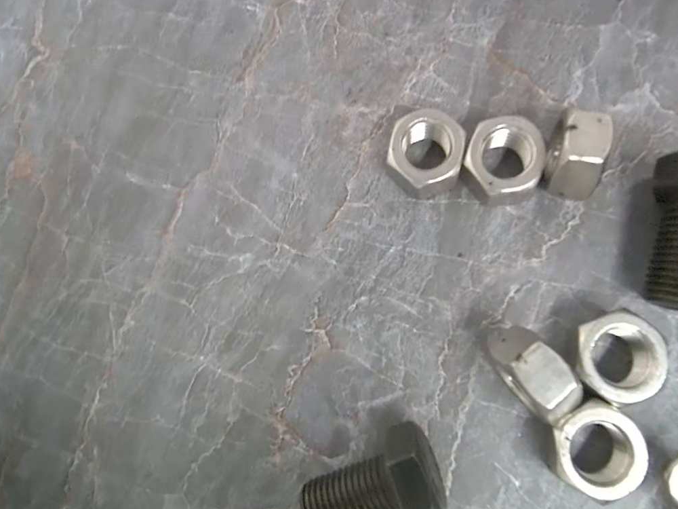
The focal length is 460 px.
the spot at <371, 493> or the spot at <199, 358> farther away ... the spot at <199, 358>
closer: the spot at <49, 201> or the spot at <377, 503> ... the spot at <377, 503>
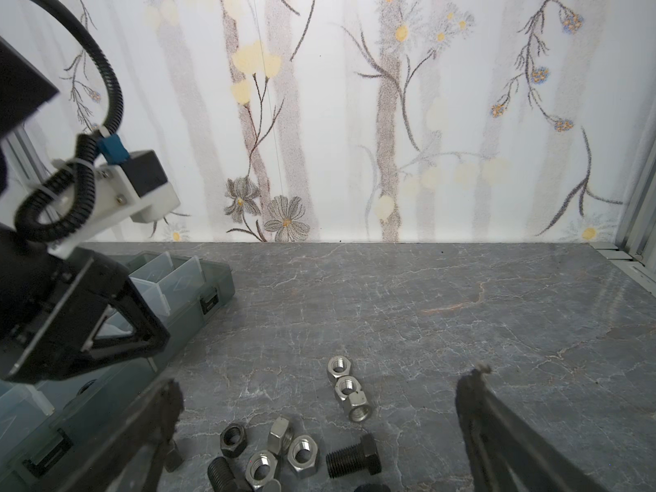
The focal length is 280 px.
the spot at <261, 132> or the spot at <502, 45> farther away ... the spot at <261, 132>
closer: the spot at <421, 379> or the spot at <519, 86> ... the spot at <421, 379>
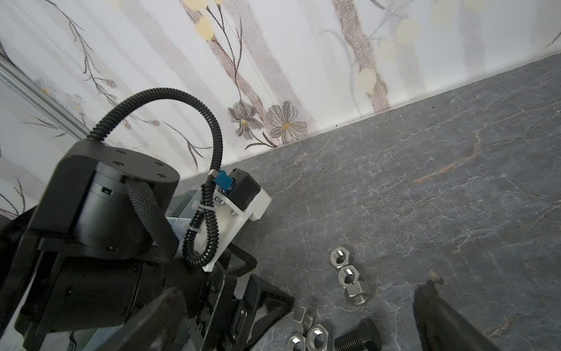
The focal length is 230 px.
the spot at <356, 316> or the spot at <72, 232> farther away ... the spot at <356, 316>
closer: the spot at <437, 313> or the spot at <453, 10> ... the spot at <437, 313>
